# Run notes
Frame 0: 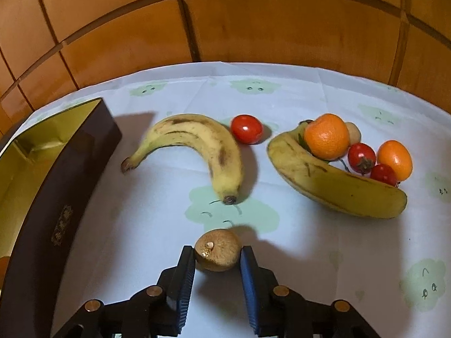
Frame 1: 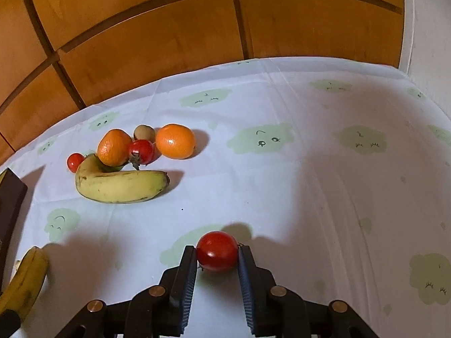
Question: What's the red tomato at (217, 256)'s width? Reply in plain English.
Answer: I'd estimate 2.3 centimetres.

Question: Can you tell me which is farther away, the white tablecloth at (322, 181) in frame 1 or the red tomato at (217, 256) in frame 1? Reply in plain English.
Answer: The white tablecloth, I'd say.

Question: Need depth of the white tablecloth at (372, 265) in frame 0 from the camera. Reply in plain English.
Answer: The white tablecloth at (372, 265) in frame 0 sits about 11.0 centimetres away.

